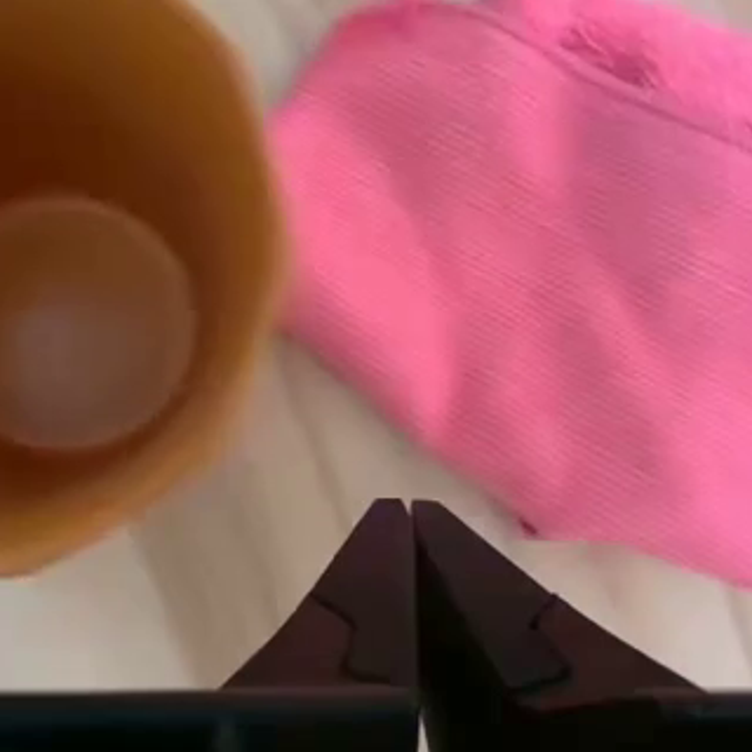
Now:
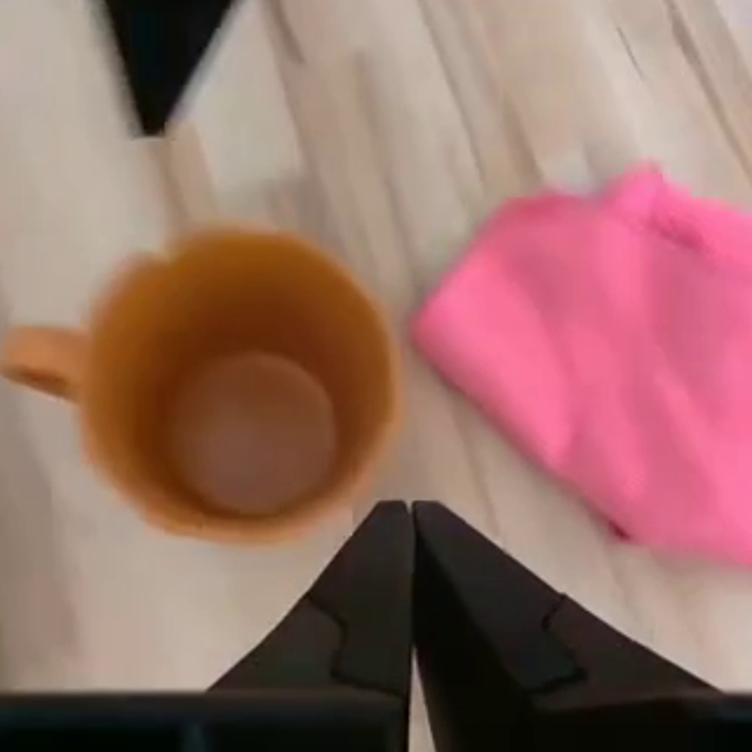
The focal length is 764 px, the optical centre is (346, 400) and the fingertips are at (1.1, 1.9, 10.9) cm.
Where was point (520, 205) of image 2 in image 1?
[367, 17]
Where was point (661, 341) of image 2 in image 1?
[590, 235]
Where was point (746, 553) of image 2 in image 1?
[713, 552]
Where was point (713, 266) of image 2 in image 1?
[667, 109]
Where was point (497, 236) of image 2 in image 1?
[335, 67]
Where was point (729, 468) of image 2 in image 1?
[692, 426]
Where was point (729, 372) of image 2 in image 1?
[694, 279]
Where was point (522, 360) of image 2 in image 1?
[382, 275]
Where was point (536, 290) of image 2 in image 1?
[400, 158]
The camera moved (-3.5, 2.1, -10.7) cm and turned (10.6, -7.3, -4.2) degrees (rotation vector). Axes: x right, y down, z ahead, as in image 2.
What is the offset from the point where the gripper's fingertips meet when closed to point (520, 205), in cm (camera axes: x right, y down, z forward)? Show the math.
Match in image 1: (367, 17)
Lens distortion: small
Corrected for the turn = (367, 17) rotated by (-10.6, 7.3, 4.2) degrees = (482, 183)
Parallax in x = 482 - 520 = -38 px
Pixels from centre = 482 - 346 = 136 px
Depth = (focal length * move right - pixels from centre * move ahead) / parallax = (764 * (-3.5) - 136 * (-10.7)) / (-38) = (-2674 - (-1455.2)) / (-38) = -1218.8 / (-38) = 32.1 cm
Right of the camera = (x - centre x) * depth / focal length = (520 - 346) * 32.1 / 764 = 7.3 cm
Down from the camera = (y - centre y) * depth / focal length = (205 - 400) * 32.1 / 764 = -8.2 cm
Offset = (right, down, depth) - fingertips = (7.3, -8.2, 32.1) - (1.1, 1.9, 10.9) = (6.2, -10.1, 21.2) cm
Between the fingers? no
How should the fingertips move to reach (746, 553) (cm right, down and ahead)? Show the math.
Match in image 1: (713, 552)
Lens distortion: small
Corrected for the turn = (713, 552) rotated by (-10.6, 7.3, 4.2) degrees = (850, 760)
Parallax in y = 760 - 553 = 207 px
Pixels from centre = 760 - 400 = 360 px
Depth = (focal length * move down - pixels from centre * move ahead) / parallax = (764 * 2.1 - 360 * (-10.7)) / 207 = (1604.4 - (-3852)) / 207 = 5456.4 / 207 = 26.4 cm
Right of the camera = (x - centre x) * depth / focal length = (746 - 346) * 26.4 / 764 = 13.8 cm
Down from the camera = (y - centre y) * depth / focal length = (553 - 400) * 26.4 / 764 = 5.3 cm
Offset = (right, down, depth) - fingertips = (13.8, 5.3, 26.4) - (1.1, 1.9, 10.9) = (12.7, 3.4, 15.5) cm
Between the fingers? no
